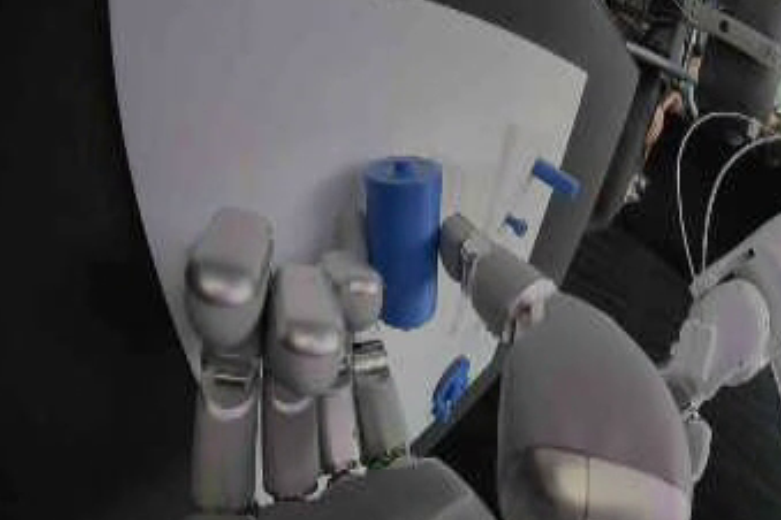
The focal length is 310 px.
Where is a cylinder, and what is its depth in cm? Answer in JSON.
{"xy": [402, 194], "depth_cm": 12.3}
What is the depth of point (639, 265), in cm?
215.8
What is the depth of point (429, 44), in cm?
12.9
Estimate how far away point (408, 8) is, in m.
0.112
